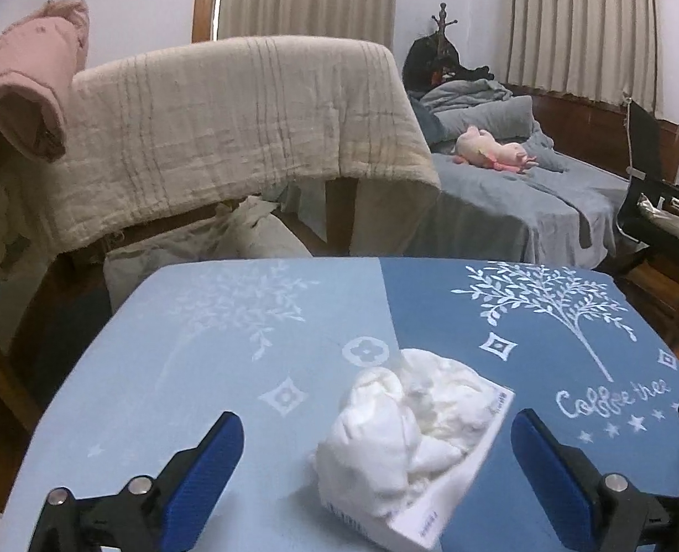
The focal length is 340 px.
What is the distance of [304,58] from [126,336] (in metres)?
0.482

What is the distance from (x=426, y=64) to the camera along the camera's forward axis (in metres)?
2.468

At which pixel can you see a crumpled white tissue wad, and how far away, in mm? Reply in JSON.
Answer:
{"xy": [405, 426], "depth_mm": 109}

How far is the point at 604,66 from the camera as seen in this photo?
160.3 cm

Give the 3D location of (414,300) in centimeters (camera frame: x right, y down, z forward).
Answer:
(6.7, 2.2, 29.6)

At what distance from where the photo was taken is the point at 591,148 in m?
1.951

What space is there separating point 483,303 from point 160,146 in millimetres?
488

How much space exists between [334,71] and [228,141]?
21.4 cm

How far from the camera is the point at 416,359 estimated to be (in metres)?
0.142

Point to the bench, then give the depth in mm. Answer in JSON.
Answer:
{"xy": [200, 371], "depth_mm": 226}

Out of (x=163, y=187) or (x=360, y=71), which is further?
(x=360, y=71)

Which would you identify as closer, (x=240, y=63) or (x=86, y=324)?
(x=240, y=63)

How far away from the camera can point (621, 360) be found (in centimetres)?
21.2

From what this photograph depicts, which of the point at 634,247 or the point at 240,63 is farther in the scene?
the point at 634,247

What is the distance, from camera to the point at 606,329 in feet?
0.822

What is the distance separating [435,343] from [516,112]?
62.77 inches

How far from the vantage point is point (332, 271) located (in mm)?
344

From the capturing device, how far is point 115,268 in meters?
1.504

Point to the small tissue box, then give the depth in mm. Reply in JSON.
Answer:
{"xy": [448, 498], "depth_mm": 113}

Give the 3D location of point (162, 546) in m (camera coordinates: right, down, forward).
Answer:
(-0.041, 0.056, 0.048)
